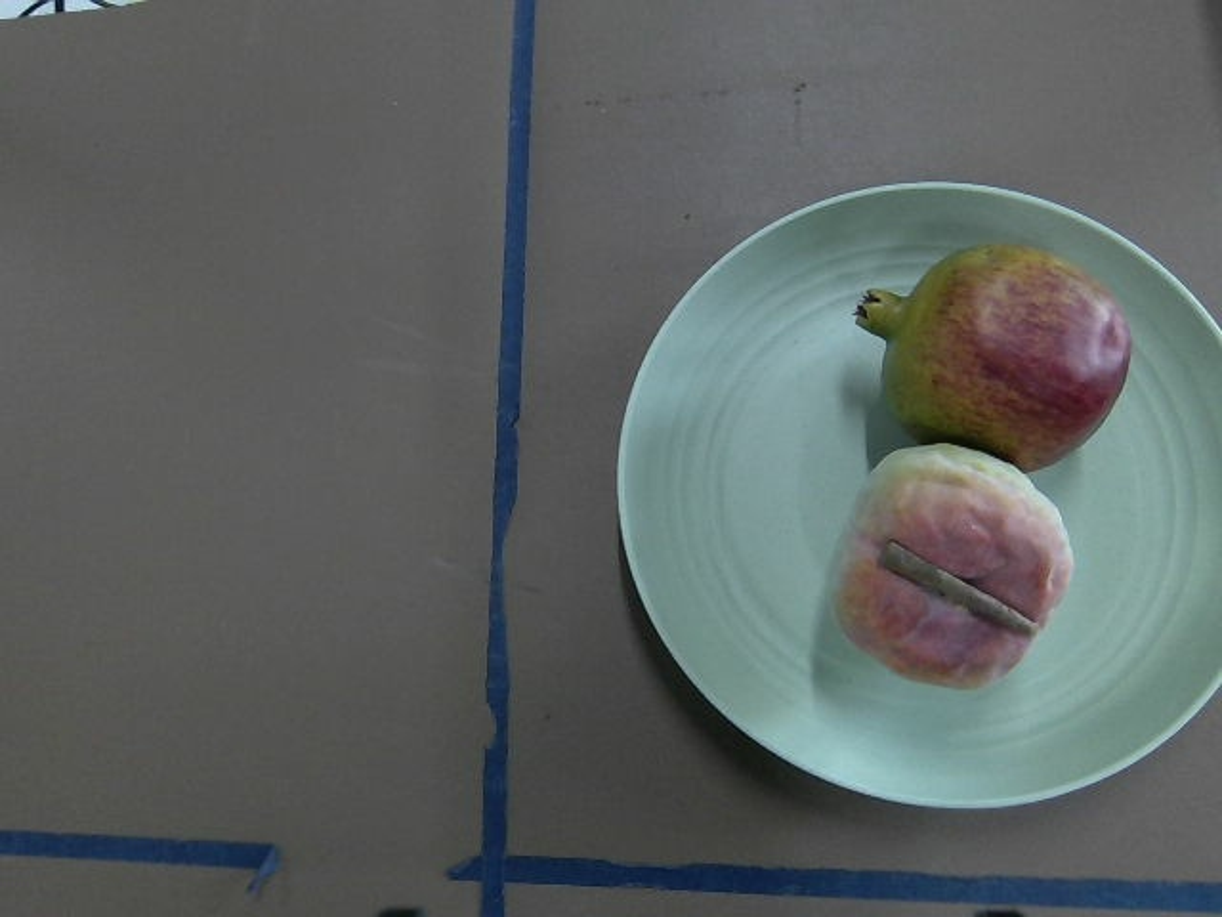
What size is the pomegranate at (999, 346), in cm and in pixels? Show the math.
True size: about 7.8 cm
Opposite edges: (958, 251), (1051, 463)
Apparent size = sqrt((1051 - 958)^2 + (463 - 251)^2) = 232 px
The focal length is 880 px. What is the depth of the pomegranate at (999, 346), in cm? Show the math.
Distance from the camera = focal length * true size / apparent size = 880 * 7.8 / 232 = 29.6 cm
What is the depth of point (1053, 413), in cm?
27.9
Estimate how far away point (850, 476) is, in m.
0.348
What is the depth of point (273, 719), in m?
0.370
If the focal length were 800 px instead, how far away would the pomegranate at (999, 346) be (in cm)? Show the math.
Distance from the camera = focal length * true size / apparent size = 800 * 7.8 / 232 = 26.9 cm
